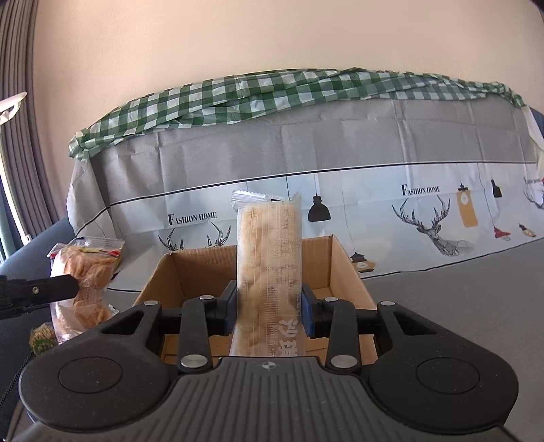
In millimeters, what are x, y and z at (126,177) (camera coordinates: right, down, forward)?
(-377, -131, 593)

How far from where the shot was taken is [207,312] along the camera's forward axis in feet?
0.309

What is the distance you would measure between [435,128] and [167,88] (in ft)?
2.691

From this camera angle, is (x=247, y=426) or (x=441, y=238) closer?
(x=247, y=426)

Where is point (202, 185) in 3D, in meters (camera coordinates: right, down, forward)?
(-0.167, -0.106, 0.620)

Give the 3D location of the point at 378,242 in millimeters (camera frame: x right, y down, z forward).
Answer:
(261, 37, 568)

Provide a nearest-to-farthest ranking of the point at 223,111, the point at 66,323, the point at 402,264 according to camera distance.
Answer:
the point at 66,323
the point at 402,264
the point at 223,111

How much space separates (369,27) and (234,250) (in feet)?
2.623

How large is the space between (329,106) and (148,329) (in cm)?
64.3

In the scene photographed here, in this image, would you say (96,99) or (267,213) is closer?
(267,213)

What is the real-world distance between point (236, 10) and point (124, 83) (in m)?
0.445

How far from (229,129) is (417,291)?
0.551m

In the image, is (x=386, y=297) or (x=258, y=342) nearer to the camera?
(x=258, y=342)

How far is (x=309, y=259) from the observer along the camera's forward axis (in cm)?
40.8

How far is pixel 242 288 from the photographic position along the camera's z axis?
0.129 meters

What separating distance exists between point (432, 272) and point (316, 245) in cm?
28.0

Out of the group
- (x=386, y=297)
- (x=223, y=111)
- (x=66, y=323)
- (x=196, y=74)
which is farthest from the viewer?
(x=196, y=74)

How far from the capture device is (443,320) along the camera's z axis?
0.331m

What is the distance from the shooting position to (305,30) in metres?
0.603

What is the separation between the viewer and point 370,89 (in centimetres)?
55.8

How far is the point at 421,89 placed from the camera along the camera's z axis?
1.840 ft

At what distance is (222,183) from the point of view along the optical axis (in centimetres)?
61.9

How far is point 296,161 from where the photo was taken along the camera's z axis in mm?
608
